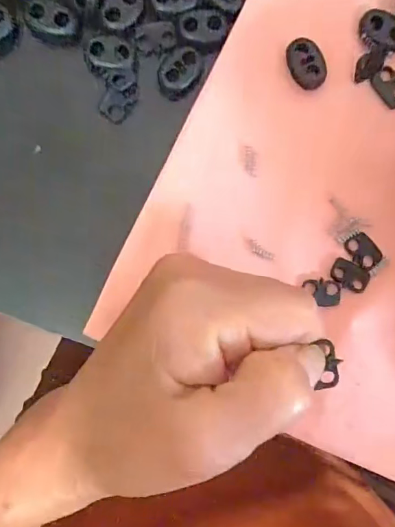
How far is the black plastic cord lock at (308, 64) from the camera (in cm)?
20.2
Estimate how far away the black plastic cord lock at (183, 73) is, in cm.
19.8
